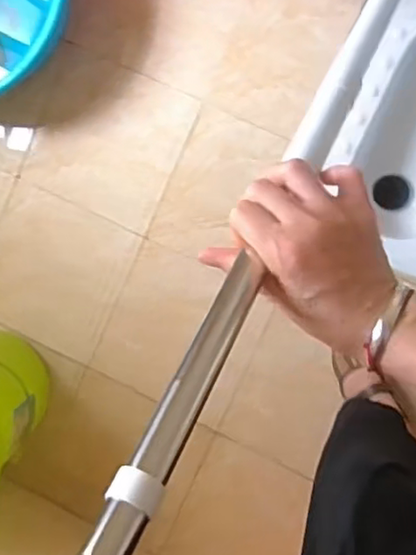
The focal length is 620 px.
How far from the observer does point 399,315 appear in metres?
0.365

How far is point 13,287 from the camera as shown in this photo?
1.347m

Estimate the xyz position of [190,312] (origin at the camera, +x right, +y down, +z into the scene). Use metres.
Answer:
(-0.035, 0.069, 1.275)

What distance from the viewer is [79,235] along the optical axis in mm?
1282

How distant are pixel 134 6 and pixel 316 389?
86.6cm

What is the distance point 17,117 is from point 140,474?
3.783 ft

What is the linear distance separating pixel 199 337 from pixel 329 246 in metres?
0.092

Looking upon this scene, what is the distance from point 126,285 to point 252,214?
3.042ft

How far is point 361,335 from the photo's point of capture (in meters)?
0.370

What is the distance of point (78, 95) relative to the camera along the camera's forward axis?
1310 millimetres

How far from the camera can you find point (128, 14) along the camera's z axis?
4.115 feet

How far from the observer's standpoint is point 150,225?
1256 mm

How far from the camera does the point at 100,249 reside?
4.188 feet

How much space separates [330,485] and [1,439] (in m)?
0.590

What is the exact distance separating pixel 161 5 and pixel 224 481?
0.946m

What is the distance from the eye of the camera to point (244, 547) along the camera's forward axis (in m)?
1.225

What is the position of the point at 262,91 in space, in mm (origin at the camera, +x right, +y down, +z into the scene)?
(107, -363, 1168)

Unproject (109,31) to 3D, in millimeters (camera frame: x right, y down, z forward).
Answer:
(-207, -522, 1273)
